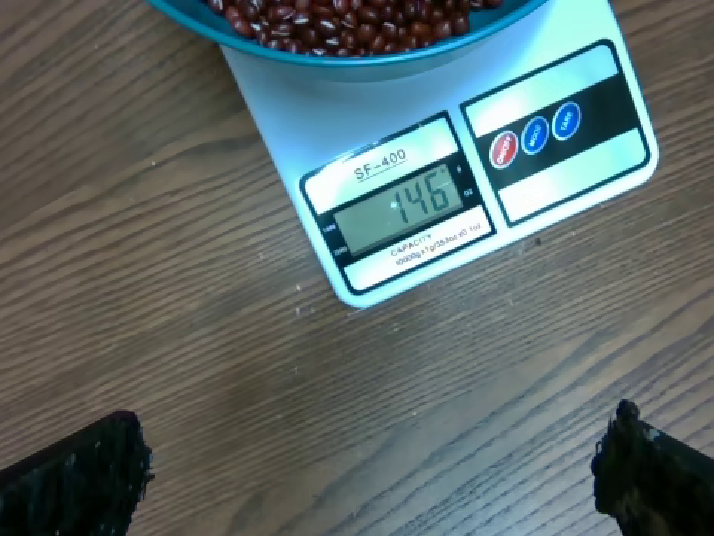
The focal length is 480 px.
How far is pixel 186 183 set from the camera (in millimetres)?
226

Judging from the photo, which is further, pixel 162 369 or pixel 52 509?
pixel 162 369

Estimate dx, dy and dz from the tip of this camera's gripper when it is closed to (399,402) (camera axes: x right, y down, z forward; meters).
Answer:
(0.016, 0.029, 0.131)

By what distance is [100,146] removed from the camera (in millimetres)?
228

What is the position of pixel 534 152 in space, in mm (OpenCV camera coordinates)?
(75, -49, 200)

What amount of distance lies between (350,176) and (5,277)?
0.170 metres

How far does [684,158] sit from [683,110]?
0.86 inches

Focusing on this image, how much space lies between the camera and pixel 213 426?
0.760 ft

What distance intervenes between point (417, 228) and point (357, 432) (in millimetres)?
100

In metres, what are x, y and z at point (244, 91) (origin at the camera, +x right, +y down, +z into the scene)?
(-0.046, -0.073, 0.202)

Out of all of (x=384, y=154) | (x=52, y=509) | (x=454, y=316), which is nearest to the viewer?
(x=52, y=509)

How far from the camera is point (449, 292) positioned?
0.731 ft

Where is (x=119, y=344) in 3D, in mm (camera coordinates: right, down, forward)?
(-111, 36, 232)

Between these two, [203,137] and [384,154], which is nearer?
[384,154]

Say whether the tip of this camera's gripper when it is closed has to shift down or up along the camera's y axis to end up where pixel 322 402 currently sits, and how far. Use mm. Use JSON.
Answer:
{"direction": "down", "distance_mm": 29}

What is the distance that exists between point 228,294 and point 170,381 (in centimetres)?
5.0

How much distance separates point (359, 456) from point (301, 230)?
11.0cm

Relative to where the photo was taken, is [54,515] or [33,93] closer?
[54,515]

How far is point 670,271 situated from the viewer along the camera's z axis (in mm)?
217

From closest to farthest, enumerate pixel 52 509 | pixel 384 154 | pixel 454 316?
1. pixel 52 509
2. pixel 384 154
3. pixel 454 316

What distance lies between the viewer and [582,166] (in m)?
0.201

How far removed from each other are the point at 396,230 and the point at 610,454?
12.8 cm

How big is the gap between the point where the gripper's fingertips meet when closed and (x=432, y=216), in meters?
0.127

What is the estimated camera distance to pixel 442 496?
0.747 feet

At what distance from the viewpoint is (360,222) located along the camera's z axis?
0.676ft

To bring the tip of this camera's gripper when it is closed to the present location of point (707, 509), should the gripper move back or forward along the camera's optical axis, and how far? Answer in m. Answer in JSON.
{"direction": "back", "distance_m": 0.029}

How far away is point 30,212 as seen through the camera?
0.757 feet
